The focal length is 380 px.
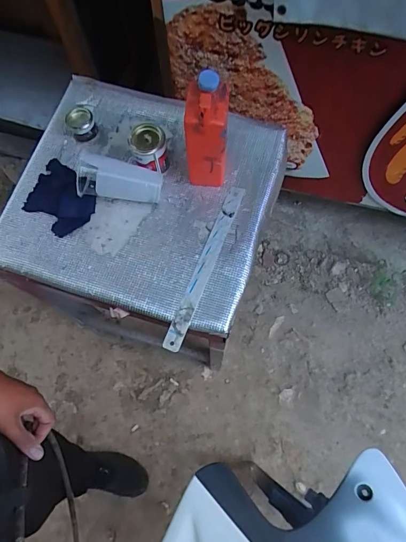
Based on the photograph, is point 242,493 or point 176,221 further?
point 176,221

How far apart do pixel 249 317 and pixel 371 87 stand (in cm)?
82.1

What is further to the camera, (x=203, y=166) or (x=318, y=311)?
(x=318, y=311)

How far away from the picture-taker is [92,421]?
1.310m

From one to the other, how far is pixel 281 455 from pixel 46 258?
38.54 inches

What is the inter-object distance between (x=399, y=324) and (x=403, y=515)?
37.68 inches

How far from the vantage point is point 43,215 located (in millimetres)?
754

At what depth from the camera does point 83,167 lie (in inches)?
27.44

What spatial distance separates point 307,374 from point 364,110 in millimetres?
848

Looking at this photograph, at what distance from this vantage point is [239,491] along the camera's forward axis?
50.5cm

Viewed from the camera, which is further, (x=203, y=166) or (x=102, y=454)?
(x=102, y=454)

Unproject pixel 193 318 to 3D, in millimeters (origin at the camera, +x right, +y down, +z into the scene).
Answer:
(-18, 86, 681)

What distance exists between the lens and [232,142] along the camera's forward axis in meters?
0.796

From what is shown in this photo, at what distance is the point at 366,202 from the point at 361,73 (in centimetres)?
49.7

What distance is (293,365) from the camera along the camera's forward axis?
1325 mm

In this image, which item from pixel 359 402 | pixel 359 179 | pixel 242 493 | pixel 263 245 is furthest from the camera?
pixel 263 245

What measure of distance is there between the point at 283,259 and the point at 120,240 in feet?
2.791

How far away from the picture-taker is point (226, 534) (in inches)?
19.04

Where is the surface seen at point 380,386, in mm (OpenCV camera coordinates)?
(600, 391, 1278)

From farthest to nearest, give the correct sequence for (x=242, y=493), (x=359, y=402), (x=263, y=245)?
(x=263, y=245) > (x=359, y=402) > (x=242, y=493)

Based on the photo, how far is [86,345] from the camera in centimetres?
139.2

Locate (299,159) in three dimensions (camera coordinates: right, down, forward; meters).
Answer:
(0.286, -0.332, 1.121)

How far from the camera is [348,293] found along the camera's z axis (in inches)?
54.18
